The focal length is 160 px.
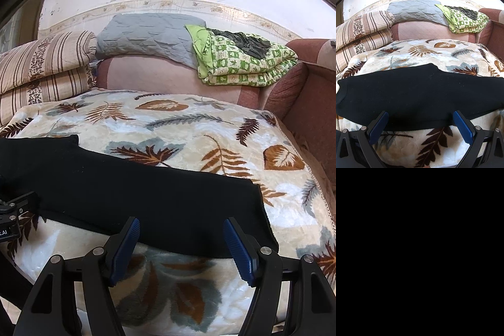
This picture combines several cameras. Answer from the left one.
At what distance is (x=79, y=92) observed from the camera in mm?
534

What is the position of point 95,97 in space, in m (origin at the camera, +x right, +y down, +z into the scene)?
(-0.280, -0.272, 0.519)

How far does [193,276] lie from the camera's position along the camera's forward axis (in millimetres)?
130

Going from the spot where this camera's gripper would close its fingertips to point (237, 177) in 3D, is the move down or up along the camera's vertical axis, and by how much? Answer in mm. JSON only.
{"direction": "up", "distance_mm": 30}

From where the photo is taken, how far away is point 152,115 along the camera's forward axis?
41.1 cm

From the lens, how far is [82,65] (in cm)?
44.4

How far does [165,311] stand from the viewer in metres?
0.105

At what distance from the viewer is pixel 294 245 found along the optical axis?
0.144 meters

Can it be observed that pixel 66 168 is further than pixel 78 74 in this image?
No

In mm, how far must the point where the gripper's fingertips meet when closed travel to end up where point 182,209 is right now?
53

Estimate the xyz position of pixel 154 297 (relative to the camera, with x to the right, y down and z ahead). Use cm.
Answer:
(-1.7, 12.3, 11.5)

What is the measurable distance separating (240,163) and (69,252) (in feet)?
1.000

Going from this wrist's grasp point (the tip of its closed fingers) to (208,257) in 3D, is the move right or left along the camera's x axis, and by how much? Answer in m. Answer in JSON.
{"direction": "right", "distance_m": 0.030}

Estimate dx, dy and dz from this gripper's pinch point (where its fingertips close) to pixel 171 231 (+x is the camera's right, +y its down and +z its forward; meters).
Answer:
(-0.009, 0.023, 0.034)

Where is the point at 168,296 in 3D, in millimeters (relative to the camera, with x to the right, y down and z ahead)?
(-2, 122, 116)

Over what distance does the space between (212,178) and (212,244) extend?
94 millimetres

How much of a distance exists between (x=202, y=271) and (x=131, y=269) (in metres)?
0.072

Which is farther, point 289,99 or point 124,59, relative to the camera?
point 124,59

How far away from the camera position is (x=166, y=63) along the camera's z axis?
1.949 feet

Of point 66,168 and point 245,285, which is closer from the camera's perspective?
point 245,285

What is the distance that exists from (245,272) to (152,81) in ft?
2.416

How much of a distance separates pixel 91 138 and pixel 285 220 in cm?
37.9

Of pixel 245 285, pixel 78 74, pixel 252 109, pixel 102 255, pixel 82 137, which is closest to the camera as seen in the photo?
pixel 102 255

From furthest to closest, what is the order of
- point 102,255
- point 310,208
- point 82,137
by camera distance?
point 82,137, point 310,208, point 102,255

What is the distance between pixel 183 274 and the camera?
13.2 cm

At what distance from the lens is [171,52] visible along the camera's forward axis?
55.9 centimetres

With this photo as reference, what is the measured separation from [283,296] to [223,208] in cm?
14.1
